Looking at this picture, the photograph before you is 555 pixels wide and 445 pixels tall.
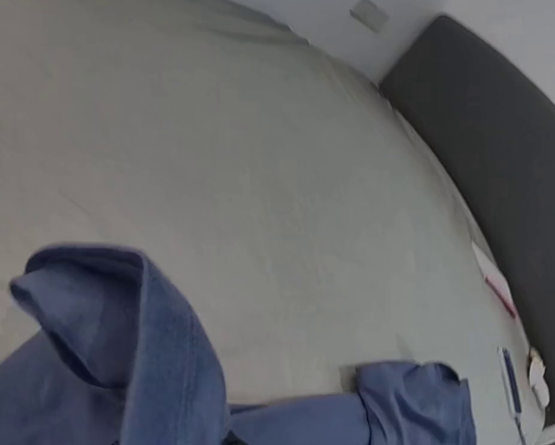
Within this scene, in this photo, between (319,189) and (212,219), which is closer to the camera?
(212,219)

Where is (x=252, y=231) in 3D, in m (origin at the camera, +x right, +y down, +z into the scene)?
(-0.024, 0.009, 0.336)

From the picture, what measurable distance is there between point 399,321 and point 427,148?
1.00m

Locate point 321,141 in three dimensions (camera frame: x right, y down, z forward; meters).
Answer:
(0.080, -0.142, 0.597)

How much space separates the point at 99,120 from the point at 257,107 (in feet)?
0.93

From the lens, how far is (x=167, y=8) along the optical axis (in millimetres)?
674

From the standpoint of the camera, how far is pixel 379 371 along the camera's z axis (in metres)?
0.29

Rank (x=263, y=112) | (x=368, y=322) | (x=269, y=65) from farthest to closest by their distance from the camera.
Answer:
(x=269, y=65) > (x=263, y=112) > (x=368, y=322)

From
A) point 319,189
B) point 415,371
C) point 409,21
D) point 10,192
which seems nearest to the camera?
point 10,192

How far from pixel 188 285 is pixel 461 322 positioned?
515mm

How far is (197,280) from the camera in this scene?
0.854 ft

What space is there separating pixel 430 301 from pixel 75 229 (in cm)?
49.7

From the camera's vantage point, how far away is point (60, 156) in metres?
0.25

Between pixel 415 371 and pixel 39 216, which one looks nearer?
pixel 39 216

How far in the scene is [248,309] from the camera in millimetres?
273

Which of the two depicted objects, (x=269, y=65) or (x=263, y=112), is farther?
(x=269, y=65)

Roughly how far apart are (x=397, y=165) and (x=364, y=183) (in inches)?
11.02

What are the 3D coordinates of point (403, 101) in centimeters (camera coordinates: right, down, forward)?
(55.9, -52.2, 139.0)

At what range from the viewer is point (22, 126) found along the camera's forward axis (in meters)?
0.24

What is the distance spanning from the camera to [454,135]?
46.68 inches

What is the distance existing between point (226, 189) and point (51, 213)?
0.588ft

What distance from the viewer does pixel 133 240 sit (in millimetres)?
247

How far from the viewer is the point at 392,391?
0.27m
